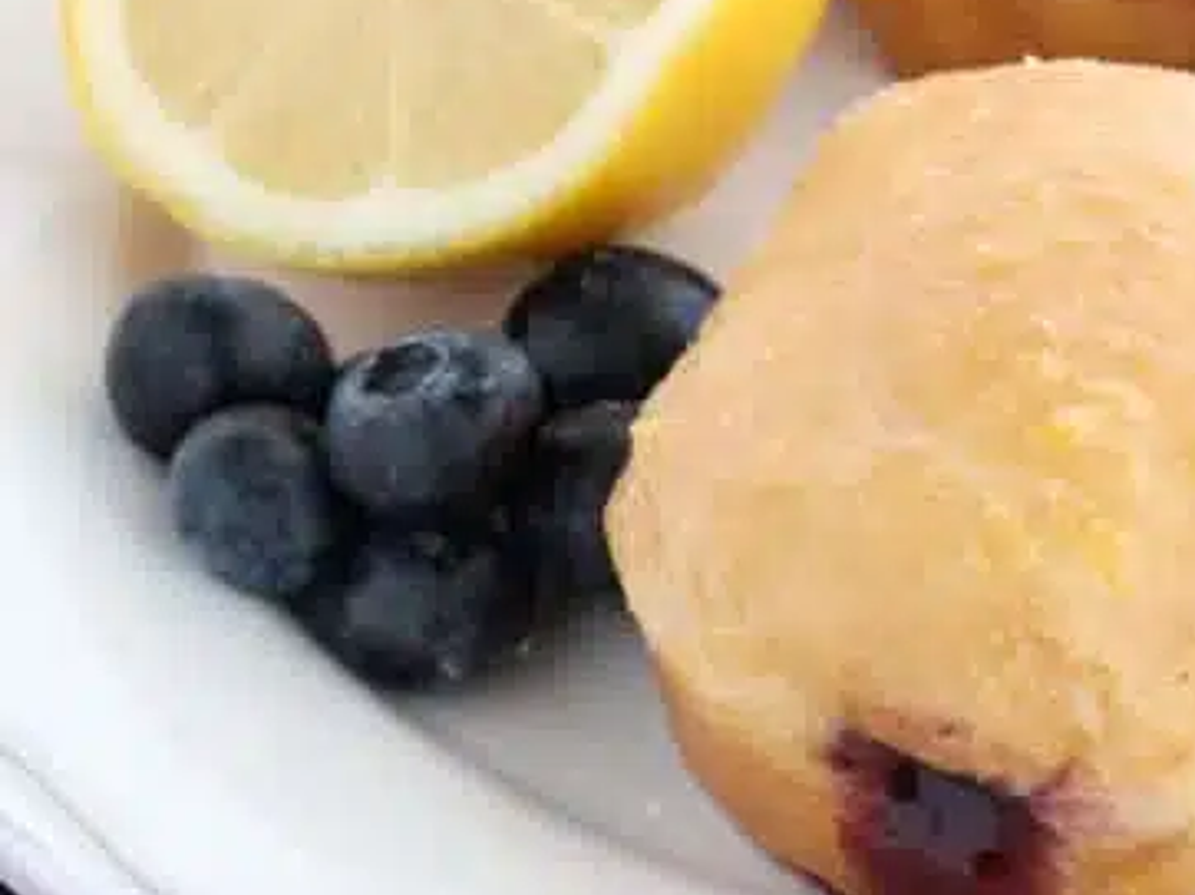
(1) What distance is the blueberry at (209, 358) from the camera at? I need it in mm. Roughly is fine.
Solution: 375
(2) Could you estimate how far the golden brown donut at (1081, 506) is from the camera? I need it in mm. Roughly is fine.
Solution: 338
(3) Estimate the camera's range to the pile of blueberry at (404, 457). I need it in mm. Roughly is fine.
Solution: 364
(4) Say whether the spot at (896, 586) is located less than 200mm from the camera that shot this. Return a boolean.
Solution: False
